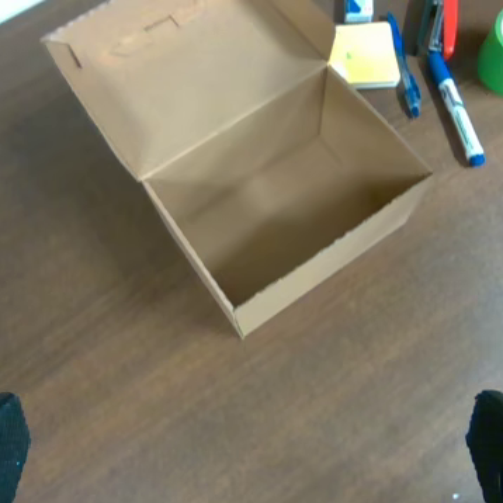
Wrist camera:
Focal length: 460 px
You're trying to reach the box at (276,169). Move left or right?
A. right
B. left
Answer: A. right
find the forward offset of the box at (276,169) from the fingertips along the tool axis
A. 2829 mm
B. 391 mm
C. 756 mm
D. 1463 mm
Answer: B. 391 mm
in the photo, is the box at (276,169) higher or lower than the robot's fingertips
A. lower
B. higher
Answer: B. higher
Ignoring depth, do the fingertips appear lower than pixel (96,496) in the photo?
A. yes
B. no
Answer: B. no
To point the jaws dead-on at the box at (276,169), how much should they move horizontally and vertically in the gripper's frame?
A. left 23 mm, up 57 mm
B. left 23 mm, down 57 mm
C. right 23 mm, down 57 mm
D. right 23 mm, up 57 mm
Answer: C. right 23 mm, down 57 mm
